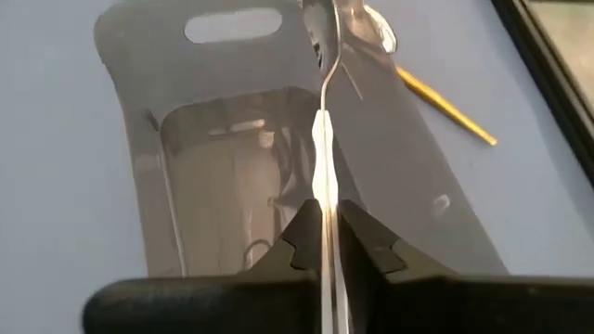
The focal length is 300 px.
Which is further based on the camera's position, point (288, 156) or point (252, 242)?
point (288, 156)

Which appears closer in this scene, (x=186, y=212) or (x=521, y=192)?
(x=186, y=212)

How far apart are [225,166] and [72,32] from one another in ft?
0.519

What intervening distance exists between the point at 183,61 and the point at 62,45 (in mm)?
86

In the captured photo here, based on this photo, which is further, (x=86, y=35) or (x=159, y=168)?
(x=86, y=35)

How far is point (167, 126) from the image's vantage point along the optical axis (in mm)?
212

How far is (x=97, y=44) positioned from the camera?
0.225m

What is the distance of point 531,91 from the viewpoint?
0.282 m

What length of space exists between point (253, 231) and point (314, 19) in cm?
19.2

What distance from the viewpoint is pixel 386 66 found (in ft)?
0.864

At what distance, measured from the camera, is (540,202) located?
235 mm

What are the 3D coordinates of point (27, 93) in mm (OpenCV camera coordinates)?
(-182, -49, 202)

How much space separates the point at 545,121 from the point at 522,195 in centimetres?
8.7

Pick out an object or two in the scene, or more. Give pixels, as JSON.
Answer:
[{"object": "silver utensil", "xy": [322, 139]}]

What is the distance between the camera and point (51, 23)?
0.226 metres

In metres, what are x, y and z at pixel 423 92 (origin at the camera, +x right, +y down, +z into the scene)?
(0.109, -0.063, 0.256)

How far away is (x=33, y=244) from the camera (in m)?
0.168

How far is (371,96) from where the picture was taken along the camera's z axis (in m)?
0.248
